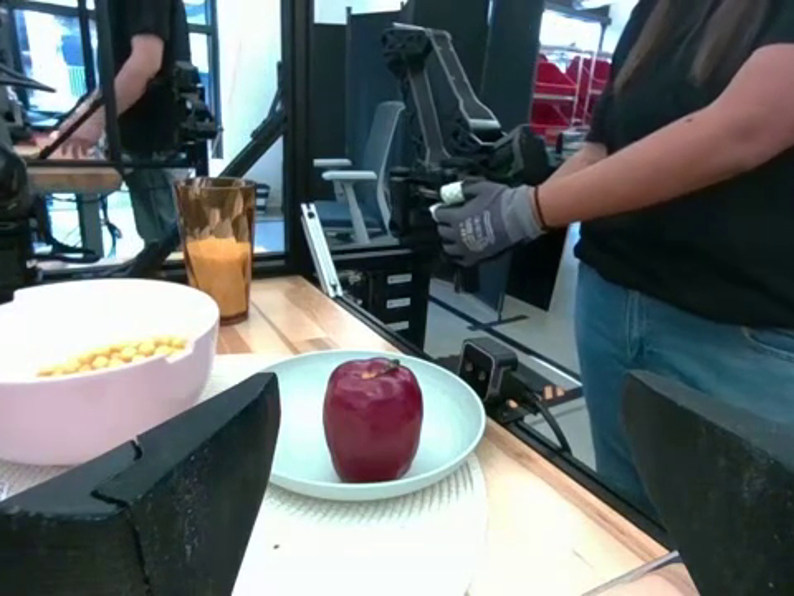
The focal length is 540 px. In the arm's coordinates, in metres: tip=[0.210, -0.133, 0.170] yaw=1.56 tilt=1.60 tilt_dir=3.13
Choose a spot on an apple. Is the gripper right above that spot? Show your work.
Apple: pixel (373, 418)
Spot straight below the gripper: below the image
Offset right in the image ~ -0.019 m
Offset up in the image ~ 0.189 m
Image right, in the arm's axes = (cos(yaw), sin(yaw)) = (cos(1.56), sin(1.56)) = (0.011, 1.000)
Image up, in the arm's axes = (-sin(yaw), cos(yaw)) = (-1.000, 0.011)
Move = offset right * image right + offset up * image up = -0.019 * (0.011, 1.000) + 0.189 * (-1.000, 0.011) = (-0.189, -0.017) m
New position = tip + move = (0.210, -0.133) + (-0.189, -0.017) = (0.021, -0.150) m
Length of the move = sqrt((-0.189)**2 + (-0.017)**2) = 0.190 m
Lined up (within 0.02 m)? 0.190 >= 0.02, so no
